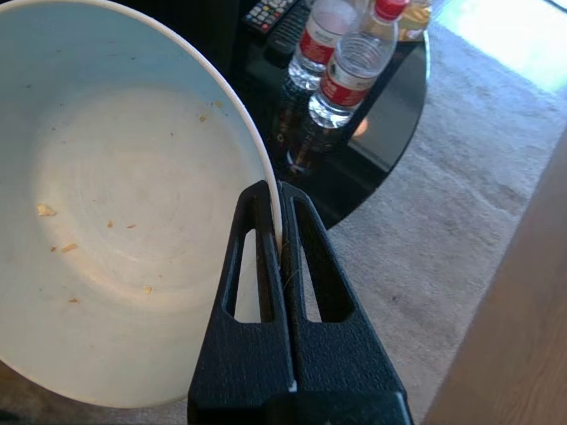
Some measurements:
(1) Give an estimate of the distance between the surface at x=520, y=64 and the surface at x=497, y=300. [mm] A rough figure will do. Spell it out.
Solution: Eight hundred forty-five millimetres
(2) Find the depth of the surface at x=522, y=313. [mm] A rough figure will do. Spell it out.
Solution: One thousand eighty-three millimetres
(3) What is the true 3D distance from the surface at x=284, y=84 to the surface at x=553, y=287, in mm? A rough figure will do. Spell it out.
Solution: Nine hundred forty-seven millimetres
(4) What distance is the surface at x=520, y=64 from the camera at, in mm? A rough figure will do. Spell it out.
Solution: One thousand four hundred forty-seven millimetres
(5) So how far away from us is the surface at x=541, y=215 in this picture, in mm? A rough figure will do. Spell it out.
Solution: One thousand two hundred twenty millimetres
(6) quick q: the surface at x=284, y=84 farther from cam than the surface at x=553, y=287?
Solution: No
